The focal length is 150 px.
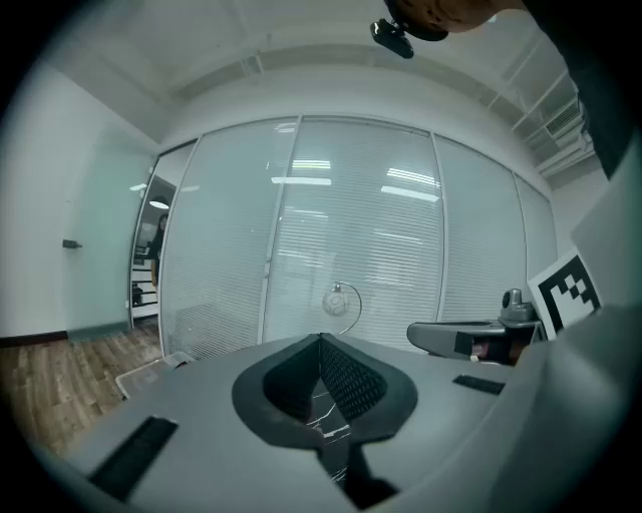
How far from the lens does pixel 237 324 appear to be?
0.90 m

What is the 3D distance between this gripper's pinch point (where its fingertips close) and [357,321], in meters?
0.81

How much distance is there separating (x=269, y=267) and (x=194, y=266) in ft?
2.18

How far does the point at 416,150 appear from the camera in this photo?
0.88 metres

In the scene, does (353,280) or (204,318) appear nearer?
(353,280)

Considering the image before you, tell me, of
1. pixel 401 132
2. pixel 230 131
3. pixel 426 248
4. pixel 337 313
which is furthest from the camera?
pixel 230 131

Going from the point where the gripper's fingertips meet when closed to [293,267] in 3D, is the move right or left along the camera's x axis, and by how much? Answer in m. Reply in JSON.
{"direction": "left", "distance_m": 0.174}

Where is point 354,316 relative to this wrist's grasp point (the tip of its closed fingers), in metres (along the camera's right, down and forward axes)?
(0.186, 0.296, 0.723)

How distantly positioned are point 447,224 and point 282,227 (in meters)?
1.07

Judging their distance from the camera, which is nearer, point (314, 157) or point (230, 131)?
point (314, 157)

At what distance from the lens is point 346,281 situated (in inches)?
33.59

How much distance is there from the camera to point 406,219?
0.85 metres

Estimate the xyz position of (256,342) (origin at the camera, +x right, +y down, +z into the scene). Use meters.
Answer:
(-0.424, 0.565, 0.869)

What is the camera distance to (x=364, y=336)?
812 millimetres

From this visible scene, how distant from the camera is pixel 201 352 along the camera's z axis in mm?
905

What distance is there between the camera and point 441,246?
0.81 m

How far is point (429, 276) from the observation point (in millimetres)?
801

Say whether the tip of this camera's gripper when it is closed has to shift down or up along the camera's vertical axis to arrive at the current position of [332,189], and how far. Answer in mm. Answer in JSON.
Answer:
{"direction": "up", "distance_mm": 474}

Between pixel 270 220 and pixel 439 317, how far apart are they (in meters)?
1.23

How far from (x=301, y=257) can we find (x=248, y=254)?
357 millimetres

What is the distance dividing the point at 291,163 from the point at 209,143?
3.328ft

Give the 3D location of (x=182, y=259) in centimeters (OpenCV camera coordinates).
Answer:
(-114.2, 2.3, 98.6)

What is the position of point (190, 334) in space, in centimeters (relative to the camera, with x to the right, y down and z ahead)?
(-107.2, 64.1, 92.6)

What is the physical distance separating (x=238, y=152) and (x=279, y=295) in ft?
3.90

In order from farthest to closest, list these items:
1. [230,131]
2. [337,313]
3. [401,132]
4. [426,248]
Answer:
[230,131], [401,132], [426,248], [337,313]

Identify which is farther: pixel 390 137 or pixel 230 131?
pixel 230 131

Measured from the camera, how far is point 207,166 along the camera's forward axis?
1.05 meters
